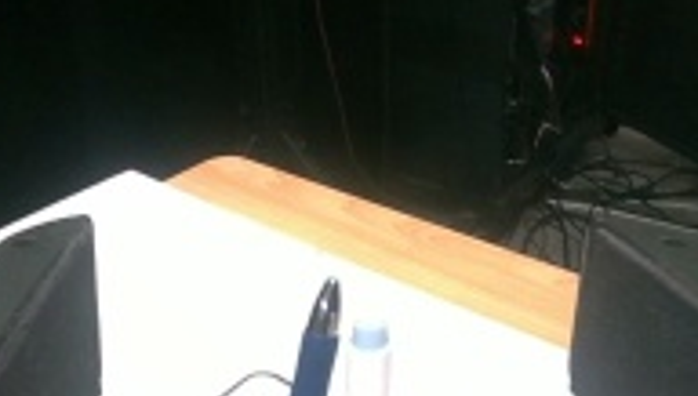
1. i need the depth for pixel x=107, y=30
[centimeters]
roughly 127.1 centimeters
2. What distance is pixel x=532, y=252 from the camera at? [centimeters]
roughly 178.4 centimeters
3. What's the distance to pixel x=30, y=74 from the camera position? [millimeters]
roughly 1177 millimeters
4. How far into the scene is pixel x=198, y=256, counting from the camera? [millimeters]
roughly 511 millimeters
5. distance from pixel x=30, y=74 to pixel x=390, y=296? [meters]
roughly 0.910 meters
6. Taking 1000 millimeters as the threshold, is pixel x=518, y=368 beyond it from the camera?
no
